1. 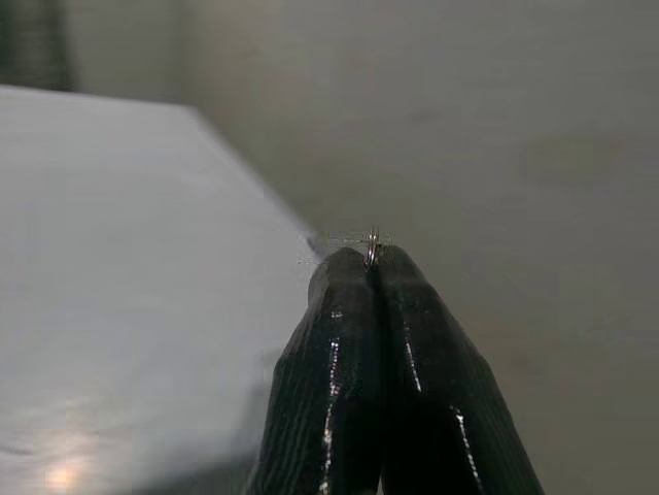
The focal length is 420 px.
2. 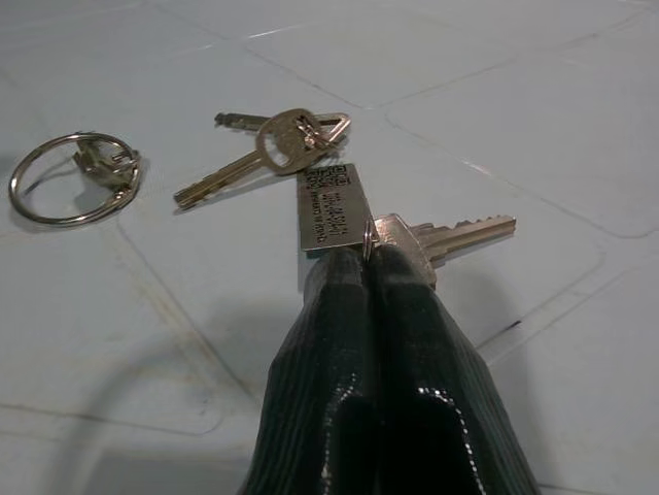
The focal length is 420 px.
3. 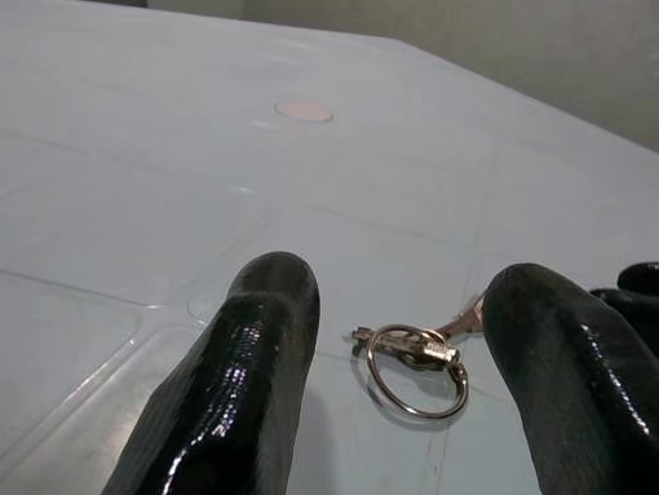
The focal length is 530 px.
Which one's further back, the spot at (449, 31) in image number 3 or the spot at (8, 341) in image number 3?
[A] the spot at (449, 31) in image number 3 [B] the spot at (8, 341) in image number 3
A
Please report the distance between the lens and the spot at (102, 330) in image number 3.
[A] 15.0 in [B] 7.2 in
B
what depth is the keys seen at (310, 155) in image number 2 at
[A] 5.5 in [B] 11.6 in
A
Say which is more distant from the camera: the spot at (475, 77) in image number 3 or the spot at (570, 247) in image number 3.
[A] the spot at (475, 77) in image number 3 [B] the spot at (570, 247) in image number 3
A
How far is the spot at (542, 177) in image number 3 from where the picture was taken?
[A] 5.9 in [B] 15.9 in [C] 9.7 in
B
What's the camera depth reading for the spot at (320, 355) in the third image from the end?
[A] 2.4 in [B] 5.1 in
A
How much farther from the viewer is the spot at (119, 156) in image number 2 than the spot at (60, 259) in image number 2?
1.0 in.
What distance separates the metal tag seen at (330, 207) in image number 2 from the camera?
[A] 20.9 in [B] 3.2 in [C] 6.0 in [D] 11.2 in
C
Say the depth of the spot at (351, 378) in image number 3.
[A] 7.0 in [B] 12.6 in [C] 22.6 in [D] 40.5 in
A
